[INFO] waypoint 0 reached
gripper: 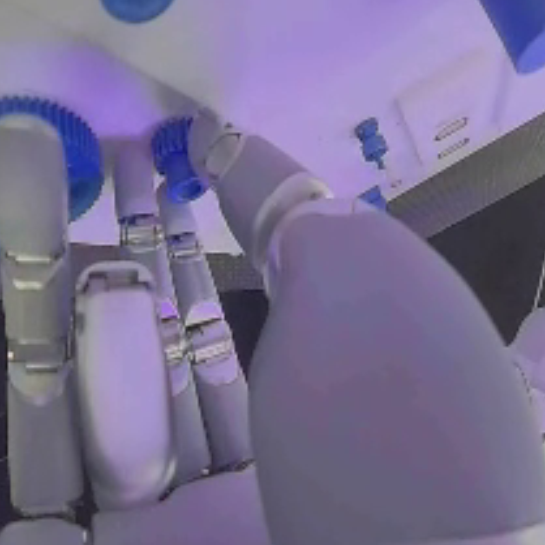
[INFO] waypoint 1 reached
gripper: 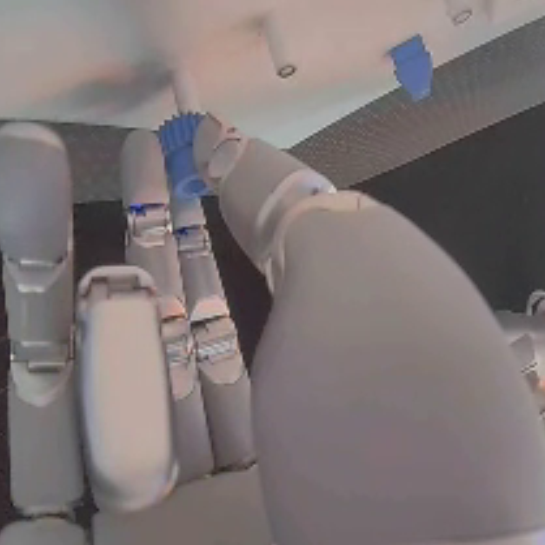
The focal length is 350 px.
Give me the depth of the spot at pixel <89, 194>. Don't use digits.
twenty-one centimetres
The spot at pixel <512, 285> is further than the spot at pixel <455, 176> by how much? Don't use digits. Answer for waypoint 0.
thirty-five centimetres
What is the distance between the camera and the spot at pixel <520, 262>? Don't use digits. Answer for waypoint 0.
sixty-seven centimetres
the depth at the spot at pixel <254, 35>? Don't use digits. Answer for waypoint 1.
twelve centimetres
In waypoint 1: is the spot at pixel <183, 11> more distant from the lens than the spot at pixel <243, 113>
no
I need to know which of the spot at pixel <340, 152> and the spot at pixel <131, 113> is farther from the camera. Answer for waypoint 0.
the spot at pixel <340, 152>
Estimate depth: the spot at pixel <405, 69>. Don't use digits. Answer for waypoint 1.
seventeen centimetres
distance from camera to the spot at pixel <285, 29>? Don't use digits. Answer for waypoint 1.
thirteen centimetres
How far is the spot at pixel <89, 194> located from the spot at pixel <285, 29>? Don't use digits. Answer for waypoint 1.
sixteen centimetres
